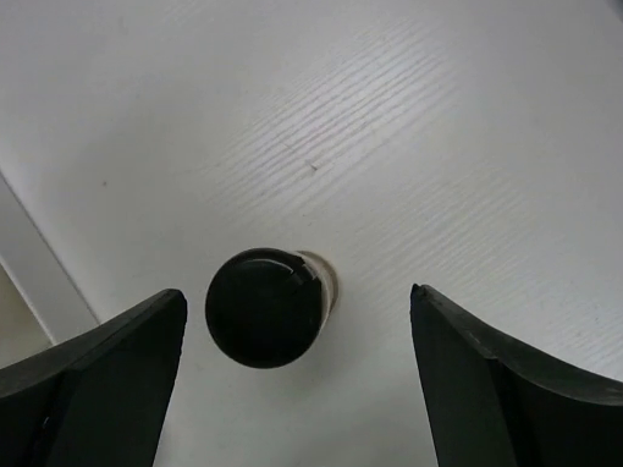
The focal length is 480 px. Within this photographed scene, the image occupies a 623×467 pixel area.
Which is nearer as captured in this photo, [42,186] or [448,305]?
[448,305]

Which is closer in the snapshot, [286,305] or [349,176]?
[286,305]

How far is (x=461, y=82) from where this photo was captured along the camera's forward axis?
26.2cm

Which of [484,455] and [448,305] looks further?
[448,305]

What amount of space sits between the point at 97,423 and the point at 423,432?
204mm

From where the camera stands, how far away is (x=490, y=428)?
82 millimetres

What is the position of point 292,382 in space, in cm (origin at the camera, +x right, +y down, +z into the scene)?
(-1.0, 8.1, 26.5)

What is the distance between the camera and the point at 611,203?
0.819 ft

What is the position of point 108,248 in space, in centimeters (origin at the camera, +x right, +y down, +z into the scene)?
(-11.9, 0.9, 28.2)

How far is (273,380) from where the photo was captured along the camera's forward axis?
26.6 centimetres

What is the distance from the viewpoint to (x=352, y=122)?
0.268 meters

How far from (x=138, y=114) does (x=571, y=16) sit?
0.814 ft

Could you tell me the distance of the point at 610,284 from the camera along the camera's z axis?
0.247 meters

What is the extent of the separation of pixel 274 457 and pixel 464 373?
199 mm

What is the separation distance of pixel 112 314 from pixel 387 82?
205mm

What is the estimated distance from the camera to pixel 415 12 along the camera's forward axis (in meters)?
0.268

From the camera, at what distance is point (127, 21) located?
0.946ft

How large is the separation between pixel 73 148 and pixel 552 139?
27.3 cm

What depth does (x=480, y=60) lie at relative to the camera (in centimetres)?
26.2

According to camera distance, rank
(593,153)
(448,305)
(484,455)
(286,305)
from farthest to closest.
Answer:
(593,153)
(286,305)
(448,305)
(484,455)

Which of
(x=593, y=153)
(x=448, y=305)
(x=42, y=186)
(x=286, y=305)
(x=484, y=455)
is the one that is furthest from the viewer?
(x=42, y=186)

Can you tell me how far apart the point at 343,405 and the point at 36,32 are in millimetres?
288

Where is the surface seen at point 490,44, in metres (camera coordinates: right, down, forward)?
(0.098, -0.103, 0.262)
